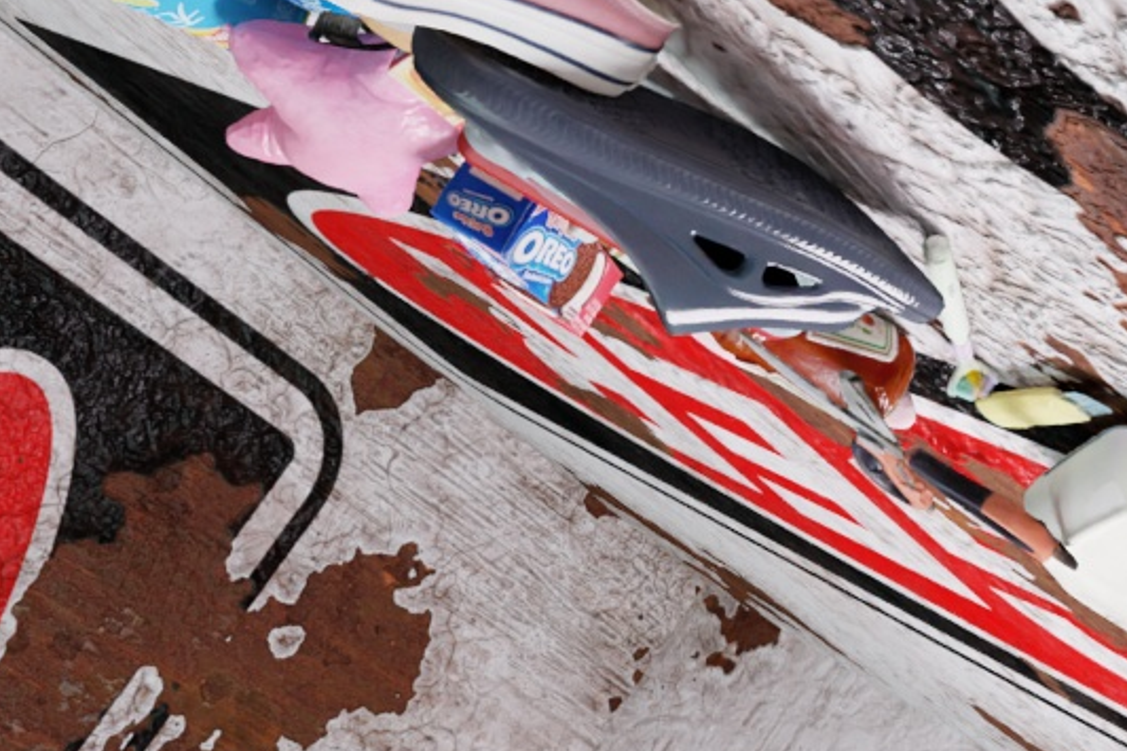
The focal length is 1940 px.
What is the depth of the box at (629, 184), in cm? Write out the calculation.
Edge pixels: (427, 51), (840, 327)
True span across the line of sight ≈ 25.0 cm
Span in pixels = √((840 − 427)² + (327 − 51)²) = 497 px
Distance from the camera = focal length × true span ÷ span in pixels = 1940 × 25.0 ÷ 497 = 97.6 cm
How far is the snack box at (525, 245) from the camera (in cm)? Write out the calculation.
Edge pixels: (444, 184), (608, 297)
True span across the line of sight ≈ 12.4 cm
Span in pixels = √((608 − 444)² + (297 − 184)²) = 199 px
Distance from the camera = focal length × true span ÷ span in pixels = 1940 × 12.4 ÷ 199 = 120.9 cm
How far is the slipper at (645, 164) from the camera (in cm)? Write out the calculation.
Edge pixels: (416, 30), (854, 319)
True span across the line of sight ≈ 23.0 cm
Span in pixels = √((854 − 416)² + (319 − 30)²) = 525 px
Distance from the camera = focal length × true span ÷ span in pixels = 1940 × 23.0 ÷ 525 = 85.0 cm
